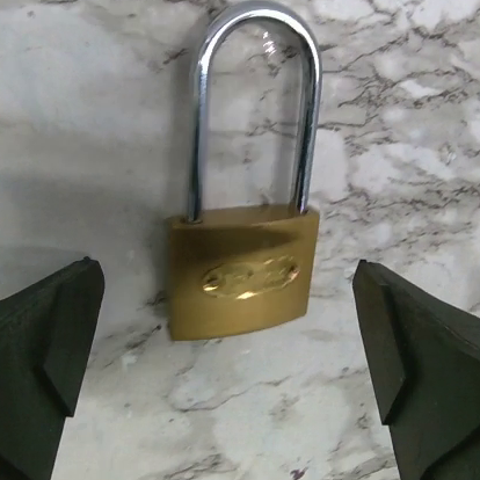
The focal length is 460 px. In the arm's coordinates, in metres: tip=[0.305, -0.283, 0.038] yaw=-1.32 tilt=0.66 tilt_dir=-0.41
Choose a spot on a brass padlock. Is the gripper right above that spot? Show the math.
Brass padlock: pixel (242, 285)
Where the gripper would land: (219, 263)
Gap right in the image ≈ 0.009 m
Gap up in the image ≈ -0.010 m
Image right, in the arm's axes = (cos(yaw), sin(yaw)) = (cos(-1.32), sin(-1.32)) = (0.248, -0.969)
Image up, in the arm's axes = (-sin(yaw), cos(yaw)) = (0.969, 0.248)
Move = gap right · image right + gap up · image up = 0.009 · (0.248, -0.969) + (-0.010) · (0.969, 0.248) = (-0.007, -0.011) m
New position = tip + move = (0.305, -0.283) + (-0.007, -0.011) = (0.298, -0.294) m
Distance to move = √((-0.007)² + (-0.011)²) = 0.013 m
Lined up (within 0.02 m)? 0.013 < 0.02, so yes
